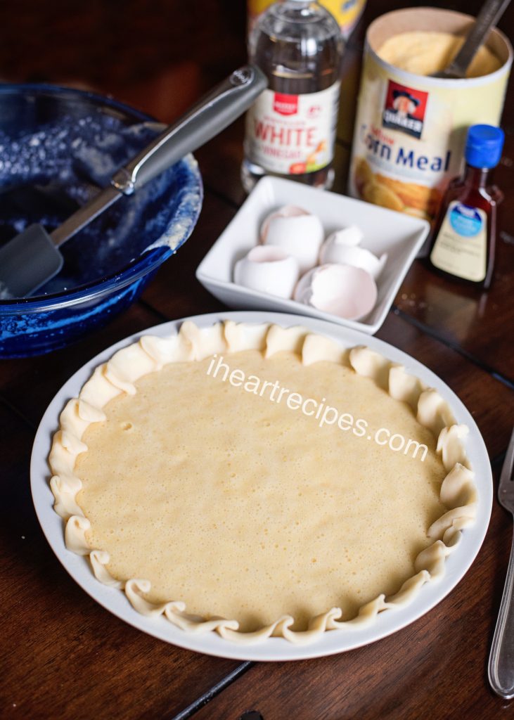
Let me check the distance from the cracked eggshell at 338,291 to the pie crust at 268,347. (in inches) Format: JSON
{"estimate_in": 3}
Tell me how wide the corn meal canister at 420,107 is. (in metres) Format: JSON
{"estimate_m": 0.10}
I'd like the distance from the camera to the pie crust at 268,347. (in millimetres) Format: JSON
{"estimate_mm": 754}
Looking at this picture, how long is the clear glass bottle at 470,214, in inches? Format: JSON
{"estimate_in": 4}
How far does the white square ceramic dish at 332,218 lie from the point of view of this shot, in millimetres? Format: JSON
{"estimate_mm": 856}
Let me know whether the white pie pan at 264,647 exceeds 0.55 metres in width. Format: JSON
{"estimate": false}
